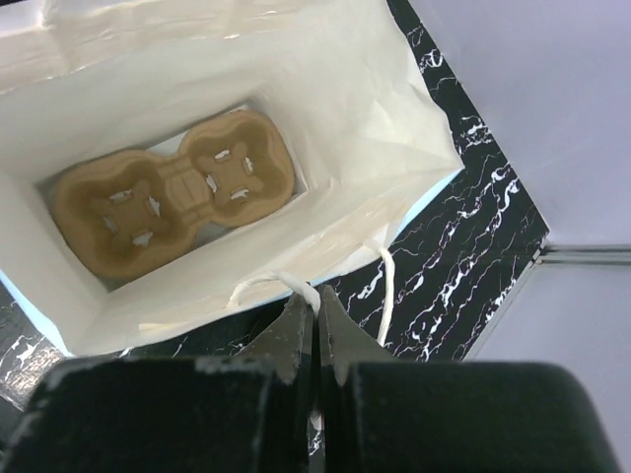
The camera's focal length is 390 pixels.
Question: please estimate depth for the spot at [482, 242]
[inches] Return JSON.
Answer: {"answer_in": 24.8}

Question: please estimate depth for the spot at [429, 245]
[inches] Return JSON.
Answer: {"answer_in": 22.9}

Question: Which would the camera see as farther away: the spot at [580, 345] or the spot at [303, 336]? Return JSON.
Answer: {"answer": "spot at [580, 345]"}

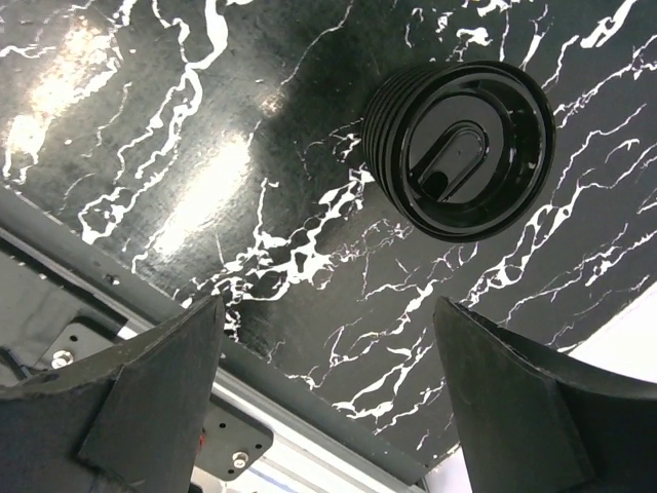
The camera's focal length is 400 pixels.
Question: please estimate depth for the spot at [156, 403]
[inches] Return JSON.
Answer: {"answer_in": 3.6}

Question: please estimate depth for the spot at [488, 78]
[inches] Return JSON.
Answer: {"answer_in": 7.6}

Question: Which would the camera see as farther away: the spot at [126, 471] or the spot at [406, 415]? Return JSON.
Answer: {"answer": "spot at [406, 415]"}

